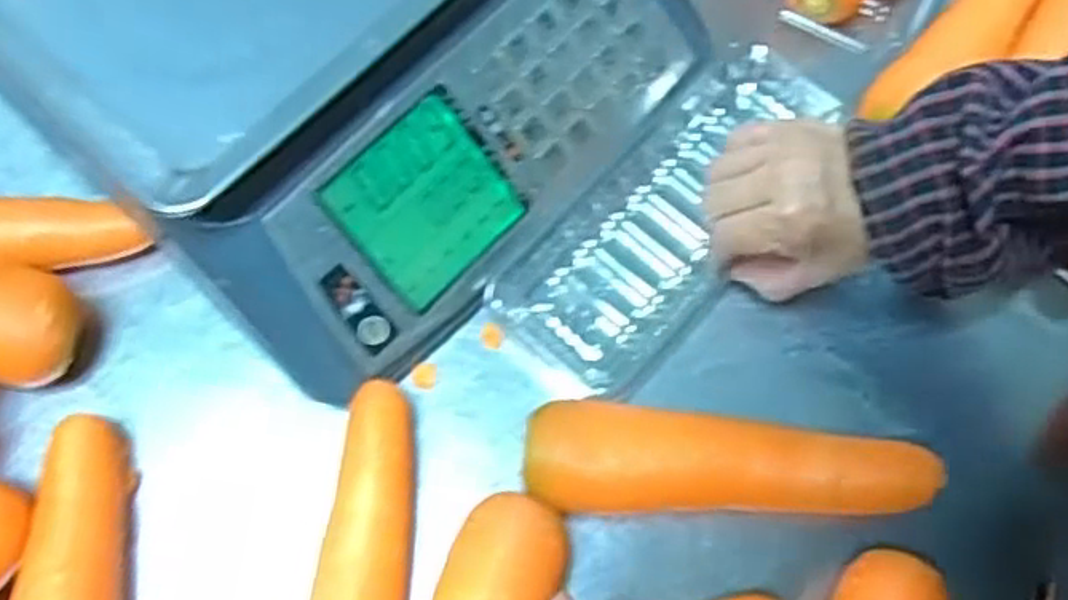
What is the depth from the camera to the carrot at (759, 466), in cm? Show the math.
Opposite edges: (522, 466), (946, 468)
True span parallel to the image plane ≈ 21.7 cm
Span in the image = √((946 - 522)² + (468 - 466)²) = 424 px
Focal length ≈ 990 px
Depth = focal length · true span / span in the image = 990 · 21.7 / 424 = 50.7 cm
